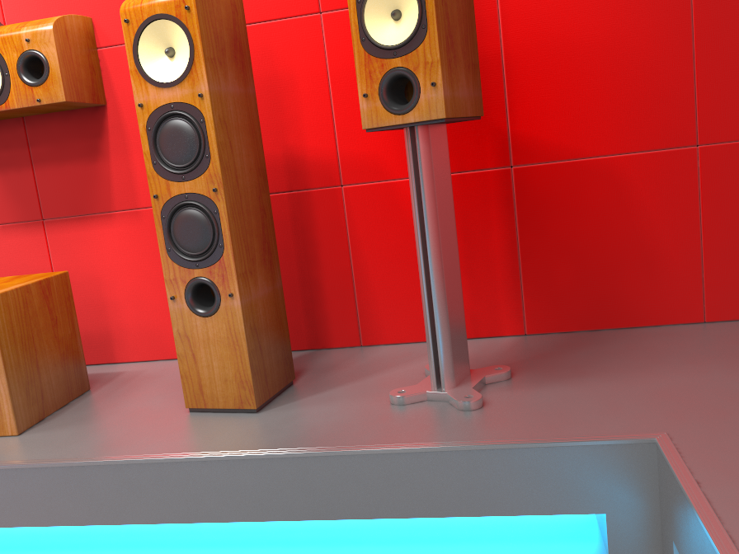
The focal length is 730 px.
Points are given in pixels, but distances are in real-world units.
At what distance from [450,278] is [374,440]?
43 centimetres

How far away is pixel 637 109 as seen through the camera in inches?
79.6

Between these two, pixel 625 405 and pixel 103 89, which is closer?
pixel 625 405

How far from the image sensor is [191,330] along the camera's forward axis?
179 cm

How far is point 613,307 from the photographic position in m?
2.13

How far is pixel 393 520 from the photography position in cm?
169

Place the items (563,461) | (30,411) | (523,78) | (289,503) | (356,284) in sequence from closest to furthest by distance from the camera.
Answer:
(563,461) < (289,503) < (30,411) < (523,78) < (356,284)

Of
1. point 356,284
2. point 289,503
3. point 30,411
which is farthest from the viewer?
point 356,284

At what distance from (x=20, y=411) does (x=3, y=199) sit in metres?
0.86

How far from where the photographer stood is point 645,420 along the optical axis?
1475 mm

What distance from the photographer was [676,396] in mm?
1584

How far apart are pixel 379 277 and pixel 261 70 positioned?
711 mm

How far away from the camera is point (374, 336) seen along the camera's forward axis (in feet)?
7.42

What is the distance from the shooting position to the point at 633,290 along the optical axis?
2.11 metres

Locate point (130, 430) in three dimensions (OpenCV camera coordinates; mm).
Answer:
(-579, 373, 1761)

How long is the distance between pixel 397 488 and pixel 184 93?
0.99 metres

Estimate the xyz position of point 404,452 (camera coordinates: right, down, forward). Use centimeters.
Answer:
(7, 35, 147)

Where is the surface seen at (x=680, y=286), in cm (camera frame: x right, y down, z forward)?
(88, 3, 209)

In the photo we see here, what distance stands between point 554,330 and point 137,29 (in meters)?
1.39

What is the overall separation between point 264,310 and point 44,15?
1.22 metres

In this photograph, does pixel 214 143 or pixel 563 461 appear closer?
pixel 563 461

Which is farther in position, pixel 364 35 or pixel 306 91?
pixel 306 91

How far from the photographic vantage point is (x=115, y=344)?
7.90 ft
